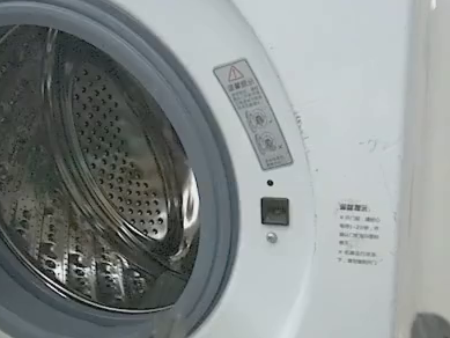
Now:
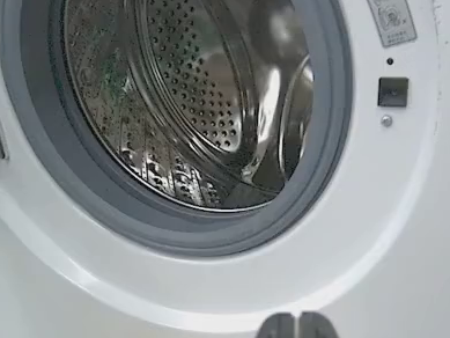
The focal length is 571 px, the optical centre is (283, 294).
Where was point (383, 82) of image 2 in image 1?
[265, 202]
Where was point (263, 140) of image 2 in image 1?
[189, 227]
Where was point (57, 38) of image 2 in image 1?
out of view
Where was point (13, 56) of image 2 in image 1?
out of view
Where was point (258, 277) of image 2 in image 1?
out of view
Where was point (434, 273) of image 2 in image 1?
out of view
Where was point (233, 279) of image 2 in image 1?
out of view
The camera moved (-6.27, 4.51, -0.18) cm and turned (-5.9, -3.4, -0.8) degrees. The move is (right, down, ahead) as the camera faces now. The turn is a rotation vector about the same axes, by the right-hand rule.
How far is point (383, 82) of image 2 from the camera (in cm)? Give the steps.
Match in image 1: (265, 202)
Lens distortion: small
Corrected for the turn = (265, 202) rotated by (5.9, 3.4, 0.8) degrees = (301, 140)
Shift in x = 301 - 383 = -82 px
Pixels from centre = 301 - 283 = 18 px
Depth = (focal length · move right - pixels from centre · move ahead) / shift = (571 · (-6.27) - 18 · (-0.18)) / (-82) = (-3580.17 - (-3.24)) / (-82) = -3576.93 / (-82) = 43.6 cm
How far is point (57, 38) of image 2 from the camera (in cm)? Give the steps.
Match in image 1: out of view, so can't triangulate
Estimated depth ≈ 57.3 cm
